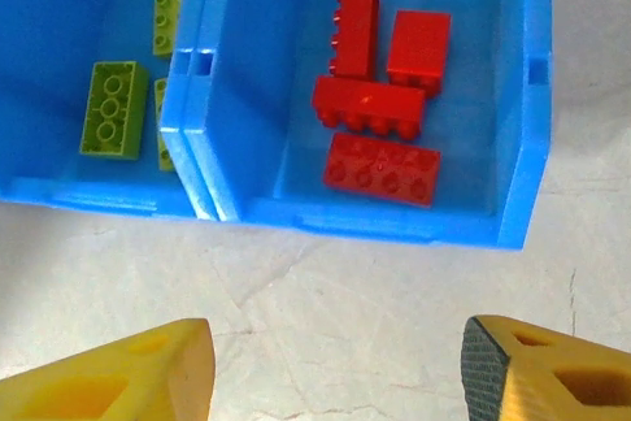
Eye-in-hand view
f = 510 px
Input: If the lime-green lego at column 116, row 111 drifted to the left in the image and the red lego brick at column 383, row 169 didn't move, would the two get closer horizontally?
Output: no
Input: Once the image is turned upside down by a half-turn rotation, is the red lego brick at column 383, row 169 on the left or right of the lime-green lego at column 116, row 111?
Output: left
